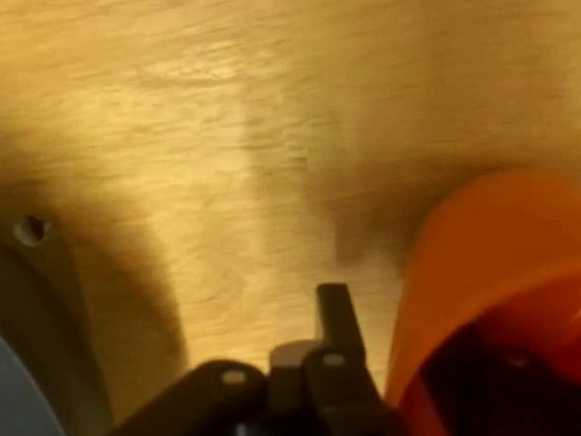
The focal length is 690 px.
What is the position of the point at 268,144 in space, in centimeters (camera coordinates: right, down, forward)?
(-0.7, -2.1, 20.0)

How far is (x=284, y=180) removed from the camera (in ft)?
0.665

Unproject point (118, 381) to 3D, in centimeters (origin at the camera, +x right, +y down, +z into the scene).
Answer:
(-5.9, 5.6, 22.9)

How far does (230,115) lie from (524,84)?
80 millimetres

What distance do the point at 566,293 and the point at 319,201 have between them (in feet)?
0.243

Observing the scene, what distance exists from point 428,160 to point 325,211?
1.30 inches

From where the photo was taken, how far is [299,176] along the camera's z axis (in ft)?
0.661

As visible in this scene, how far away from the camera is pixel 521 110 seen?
0.189 m

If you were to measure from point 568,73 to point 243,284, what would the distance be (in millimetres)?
109

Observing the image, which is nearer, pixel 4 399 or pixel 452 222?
pixel 452 222

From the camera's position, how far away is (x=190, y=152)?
8.02 inches

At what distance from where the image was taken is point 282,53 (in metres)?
0.193

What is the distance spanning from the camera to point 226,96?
19.8 cm

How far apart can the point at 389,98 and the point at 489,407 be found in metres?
0.098

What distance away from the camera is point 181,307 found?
0.717 feet

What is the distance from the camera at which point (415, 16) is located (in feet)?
0.609

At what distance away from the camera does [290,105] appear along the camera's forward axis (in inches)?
7.73

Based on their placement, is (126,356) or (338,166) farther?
(126,356)

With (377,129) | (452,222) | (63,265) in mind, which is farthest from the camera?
(63,265)

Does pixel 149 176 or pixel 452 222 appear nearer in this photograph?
pixel 452 222

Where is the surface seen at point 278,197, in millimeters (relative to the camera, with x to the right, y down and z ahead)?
(-4, -6, 204)

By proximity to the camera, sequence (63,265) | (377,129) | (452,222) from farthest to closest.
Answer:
(63,265), (377,129), (452,222)

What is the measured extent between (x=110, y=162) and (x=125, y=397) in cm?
8.2
